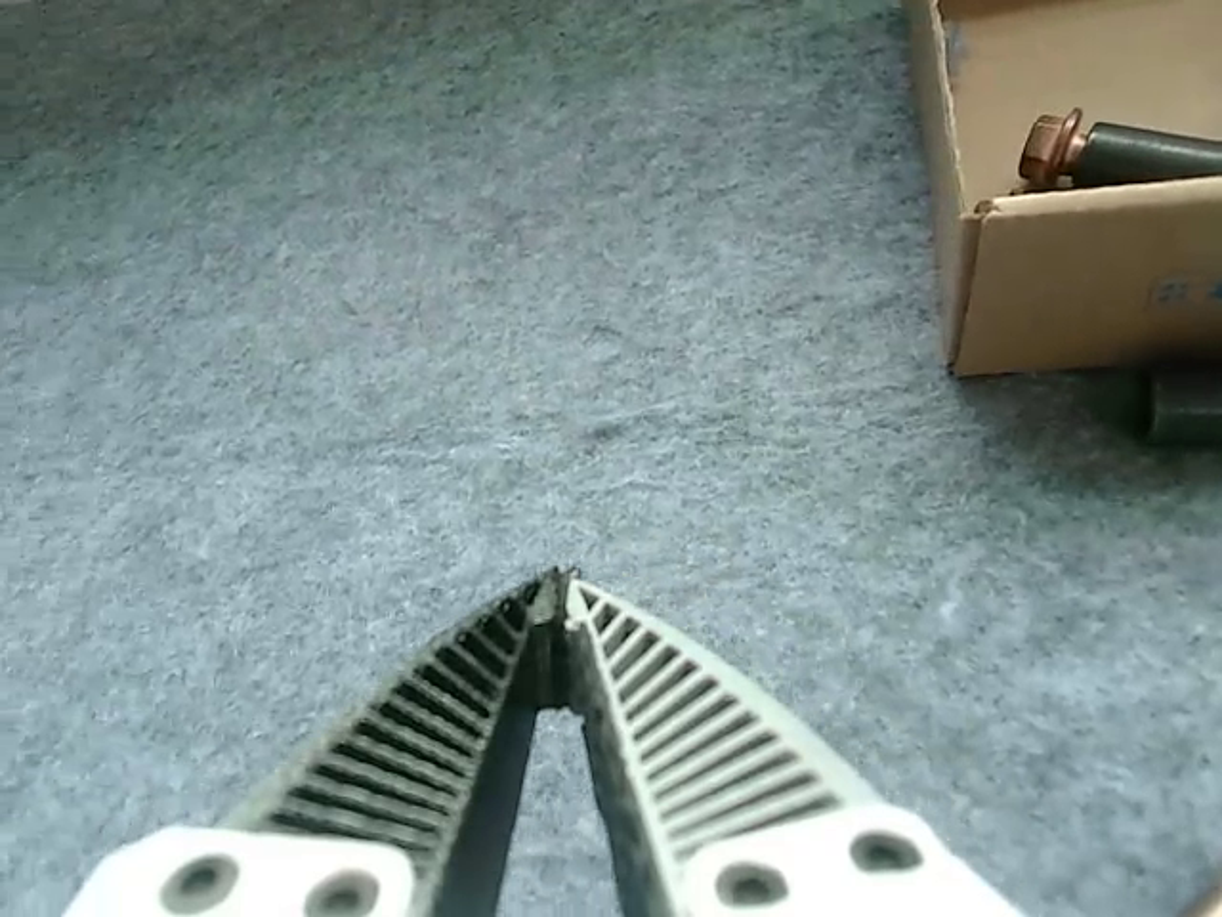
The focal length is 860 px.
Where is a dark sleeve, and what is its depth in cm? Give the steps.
Position in the image: (1184, 404)
Edge pixels: (1183, 367), (1183, 442)
Size in pixels = 442 - 367 = 75 px
Physical size: about 1.5 cm
Distance from the camera = focal length * physical size / size in pixels = 860 * 1.5 / 75 = 17.2 cm
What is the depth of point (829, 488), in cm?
19.5
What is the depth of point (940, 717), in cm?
16.5
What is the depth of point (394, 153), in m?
0.303
